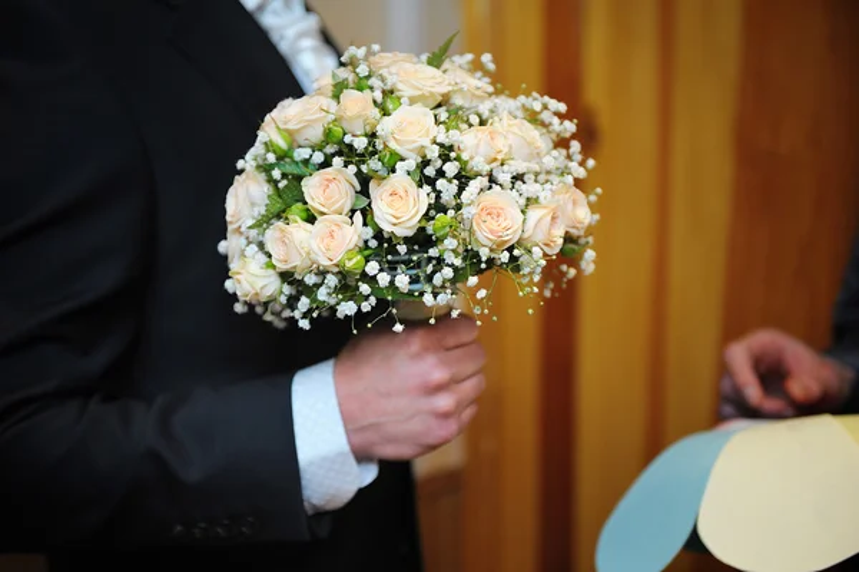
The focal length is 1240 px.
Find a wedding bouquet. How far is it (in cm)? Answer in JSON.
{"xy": [405, 192], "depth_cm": 80.3}
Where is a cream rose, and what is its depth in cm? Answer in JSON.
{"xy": [398, 204], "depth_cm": 79.9}
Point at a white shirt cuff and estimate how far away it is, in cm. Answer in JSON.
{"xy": [324, 443], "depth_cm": 88.8}
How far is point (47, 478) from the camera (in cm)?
84.1
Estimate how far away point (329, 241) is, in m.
0.793
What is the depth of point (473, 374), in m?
0.936
